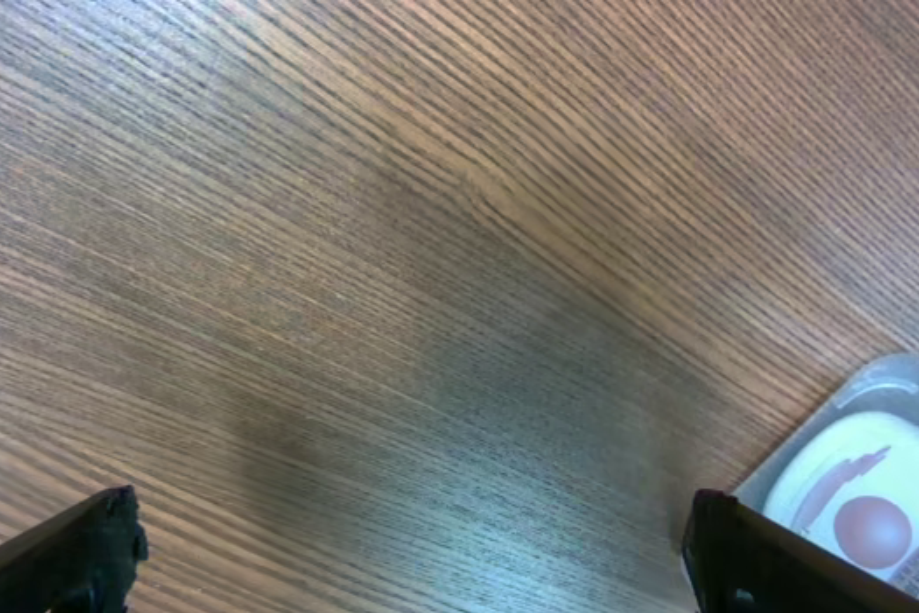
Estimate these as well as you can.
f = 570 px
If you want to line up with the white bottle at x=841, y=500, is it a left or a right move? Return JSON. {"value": "right"}
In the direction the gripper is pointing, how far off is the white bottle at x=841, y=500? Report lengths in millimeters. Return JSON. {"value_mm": 68}
